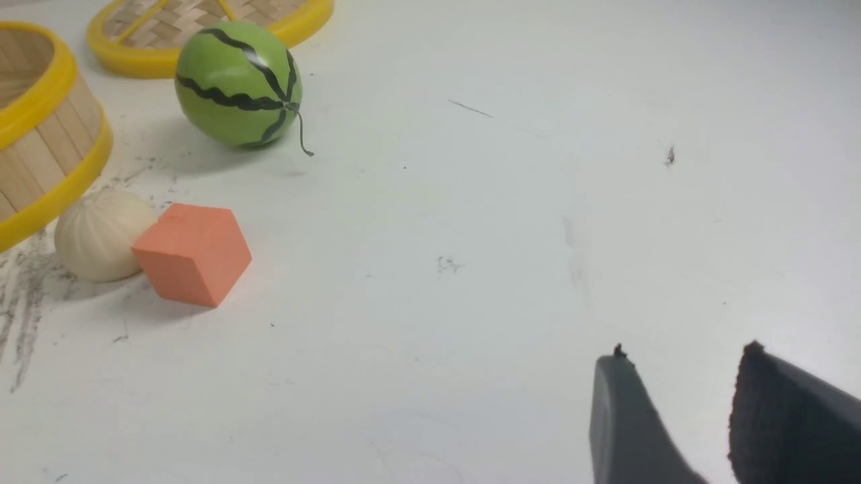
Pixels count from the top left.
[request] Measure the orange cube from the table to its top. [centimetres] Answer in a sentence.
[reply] I'd say 3.6 centimeters.
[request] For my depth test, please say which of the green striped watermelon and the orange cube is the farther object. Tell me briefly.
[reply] Looks like the green striped watermelon.
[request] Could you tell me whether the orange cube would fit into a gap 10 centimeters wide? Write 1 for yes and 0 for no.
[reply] 1
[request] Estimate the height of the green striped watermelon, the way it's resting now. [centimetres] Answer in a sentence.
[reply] It stands 7.5 centimeters high.
